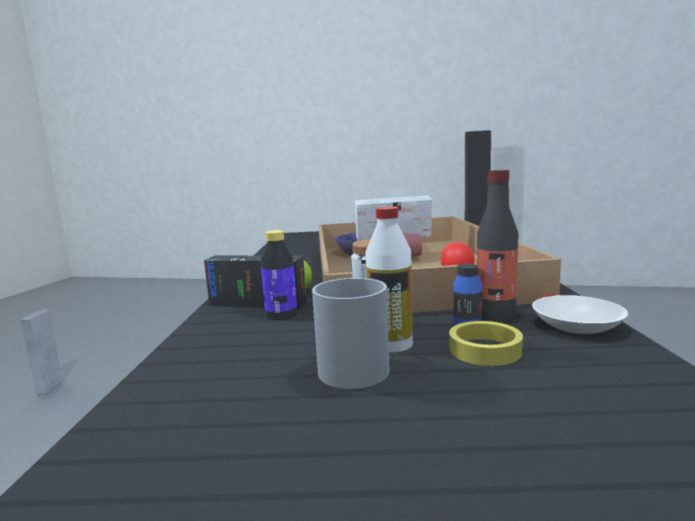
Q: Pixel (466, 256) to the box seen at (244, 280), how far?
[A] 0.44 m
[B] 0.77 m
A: A
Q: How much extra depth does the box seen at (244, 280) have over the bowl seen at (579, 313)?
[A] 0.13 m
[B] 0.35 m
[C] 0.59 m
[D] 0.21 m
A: A
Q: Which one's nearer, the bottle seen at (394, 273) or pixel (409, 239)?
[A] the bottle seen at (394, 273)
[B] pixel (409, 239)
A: A
